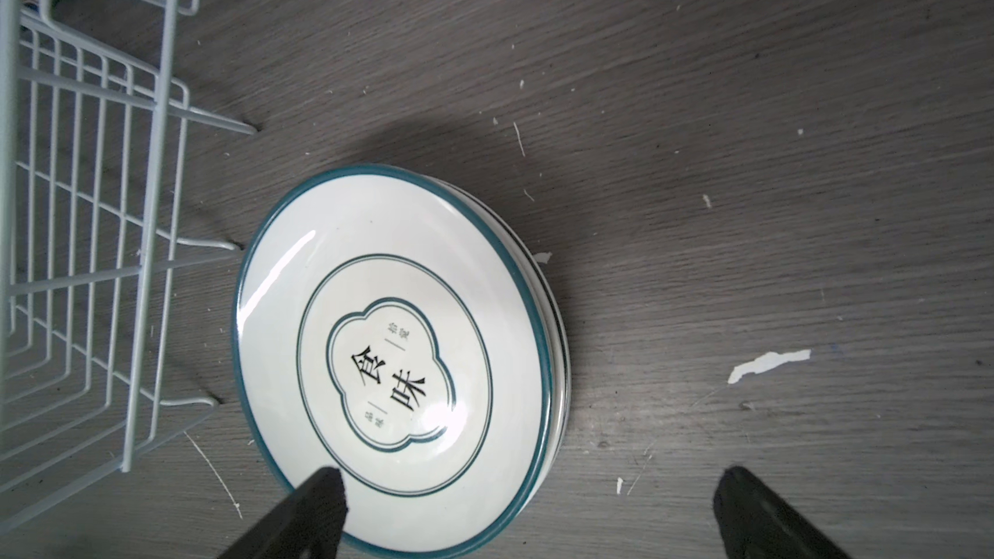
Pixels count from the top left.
Hey, how wide's the white plate at pixel (393, 349)? (Unit: mm) Roughly is fine.
175

Please report the distance between the lens and the white plate at pixel (393, 349). (Unit: mm) Roughly is fine.
187

